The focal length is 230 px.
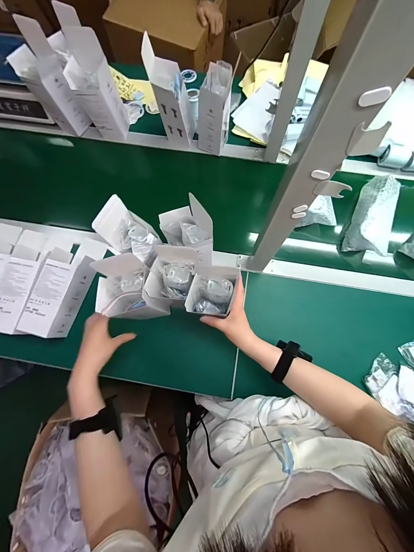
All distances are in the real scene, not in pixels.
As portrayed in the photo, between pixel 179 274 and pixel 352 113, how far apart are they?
32.7 centimetres

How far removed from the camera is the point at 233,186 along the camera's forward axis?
0.793 meters

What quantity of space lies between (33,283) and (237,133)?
677 millimetres

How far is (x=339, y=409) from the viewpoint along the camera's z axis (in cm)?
35.8

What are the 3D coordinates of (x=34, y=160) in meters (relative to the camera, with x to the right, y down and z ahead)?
(-0.677, -0.460, 0.907)

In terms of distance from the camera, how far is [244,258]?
1.953ft

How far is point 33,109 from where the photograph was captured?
668 millimetres

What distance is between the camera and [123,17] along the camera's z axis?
82.7 cm

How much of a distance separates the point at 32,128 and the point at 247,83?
0.726 meters

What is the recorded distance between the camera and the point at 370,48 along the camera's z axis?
0.384 ft

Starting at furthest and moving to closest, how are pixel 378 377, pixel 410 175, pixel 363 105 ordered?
pixel 410 175 > pixel 378 377 > pixel 363 105

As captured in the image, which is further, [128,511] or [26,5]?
[26,5]

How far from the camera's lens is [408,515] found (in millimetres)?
158

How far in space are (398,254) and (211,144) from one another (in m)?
0.590

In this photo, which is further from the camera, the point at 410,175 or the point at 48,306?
the point at 410,175

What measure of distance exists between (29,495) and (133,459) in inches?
13.12

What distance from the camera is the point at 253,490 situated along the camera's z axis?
0.727ft

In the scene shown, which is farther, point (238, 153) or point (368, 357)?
point (238, 153)

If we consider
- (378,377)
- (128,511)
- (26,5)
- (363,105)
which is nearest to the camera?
(363,105)

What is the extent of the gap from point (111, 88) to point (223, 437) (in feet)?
2.688

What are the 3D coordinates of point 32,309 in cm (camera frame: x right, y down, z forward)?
(-37.6, 6.9, 51.9)

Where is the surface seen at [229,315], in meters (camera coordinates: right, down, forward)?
(0.045, 0.072, 0.438)

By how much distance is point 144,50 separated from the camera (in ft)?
1.482
